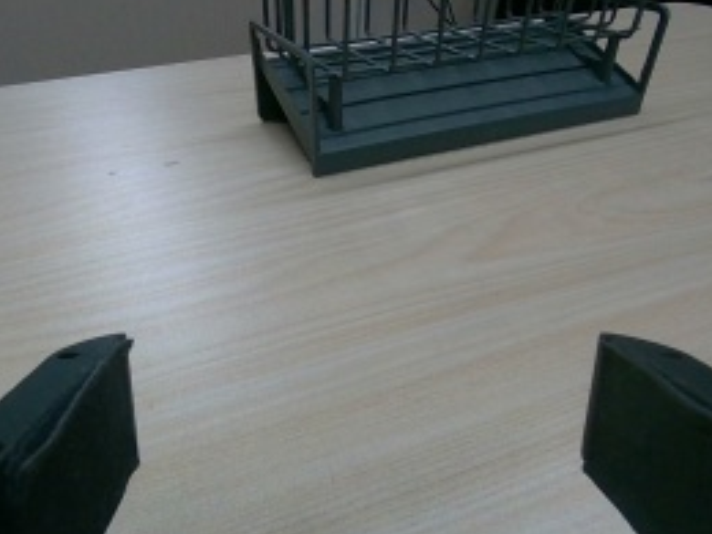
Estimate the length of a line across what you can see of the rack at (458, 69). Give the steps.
Actual size: about 25.0 cm
Edge pixels: (256, 86), (647, 86)
Apparent size = 647 - 256 = 391 px
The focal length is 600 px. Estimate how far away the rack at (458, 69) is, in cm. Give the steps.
Depth = focal length * actual size / apparent size = 600 * 25.0 / 391 = 38.4 cm
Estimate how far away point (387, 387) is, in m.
0.20
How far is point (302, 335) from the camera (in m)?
0.22
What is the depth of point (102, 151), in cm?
36.0
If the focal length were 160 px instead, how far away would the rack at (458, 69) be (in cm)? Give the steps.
Depth = focal length * actual size / apparent size = 160 * 25.0 / 391 = 10.2 cm
